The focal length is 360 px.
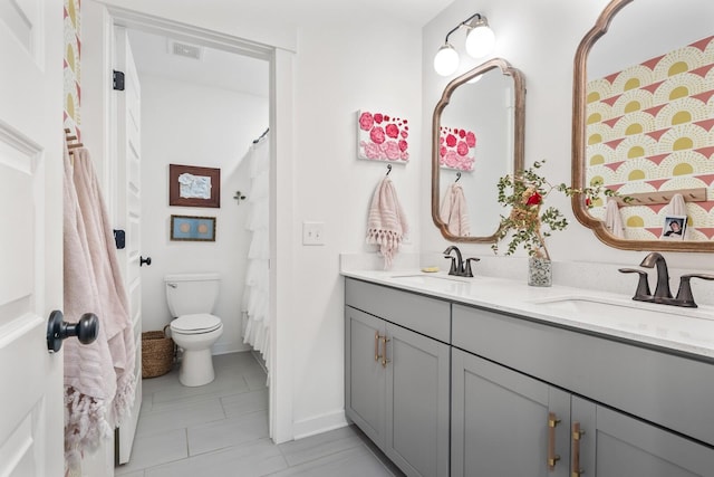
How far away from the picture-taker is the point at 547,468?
3.15 feet

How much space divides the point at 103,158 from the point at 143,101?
6.06 ft

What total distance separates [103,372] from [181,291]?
2.24 m

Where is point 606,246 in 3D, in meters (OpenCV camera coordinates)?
(0.94, 0.03, 1.38)

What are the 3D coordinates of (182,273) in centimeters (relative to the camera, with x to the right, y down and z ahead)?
(-149, 29, 311)

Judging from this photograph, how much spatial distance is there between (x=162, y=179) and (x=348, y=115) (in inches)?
73.8

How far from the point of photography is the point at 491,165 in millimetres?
1871

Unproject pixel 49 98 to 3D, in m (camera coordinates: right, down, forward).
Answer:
(-0.55, -0.25, 0.66)

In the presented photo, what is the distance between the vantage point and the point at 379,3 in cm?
206

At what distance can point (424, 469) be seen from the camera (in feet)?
4.57

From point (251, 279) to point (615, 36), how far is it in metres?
2.68

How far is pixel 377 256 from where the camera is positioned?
2.13 m

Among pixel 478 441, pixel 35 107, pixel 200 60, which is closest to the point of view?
pixel 35 107

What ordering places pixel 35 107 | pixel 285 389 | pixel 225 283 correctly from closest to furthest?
pixel 35 107, pixel 285 389, pixel 225 283

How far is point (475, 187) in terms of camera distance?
198 centimetres

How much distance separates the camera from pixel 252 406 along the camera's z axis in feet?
7.42

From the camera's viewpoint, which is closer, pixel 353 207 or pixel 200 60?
pixel 353 207

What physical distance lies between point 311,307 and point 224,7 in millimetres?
1537

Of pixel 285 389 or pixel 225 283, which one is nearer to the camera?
pixel 285 389

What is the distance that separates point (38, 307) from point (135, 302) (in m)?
1.51

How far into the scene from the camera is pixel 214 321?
2.68 m

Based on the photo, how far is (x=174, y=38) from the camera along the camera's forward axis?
5.64 ft
